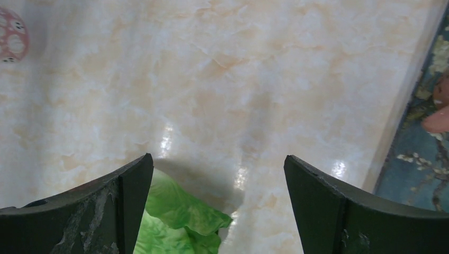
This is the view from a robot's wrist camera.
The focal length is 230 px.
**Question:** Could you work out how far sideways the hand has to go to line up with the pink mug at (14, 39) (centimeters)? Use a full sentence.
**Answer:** The left/right gap between the gripper fingers and the pink mug at (14, 39) measures 32.6 cm left.

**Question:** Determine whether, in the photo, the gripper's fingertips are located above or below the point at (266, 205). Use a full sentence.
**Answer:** The gripper's fingertips appear above the point at (266, 205) in the photo.

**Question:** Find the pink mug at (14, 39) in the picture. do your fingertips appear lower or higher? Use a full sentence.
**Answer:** The fingertips are lower in the picture.

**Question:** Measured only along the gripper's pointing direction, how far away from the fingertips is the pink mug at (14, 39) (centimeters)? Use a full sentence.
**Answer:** Along the gripper's pointing direction, the pink mug at (14, 39) lies ahead of the fingertips by 25.8 cm.

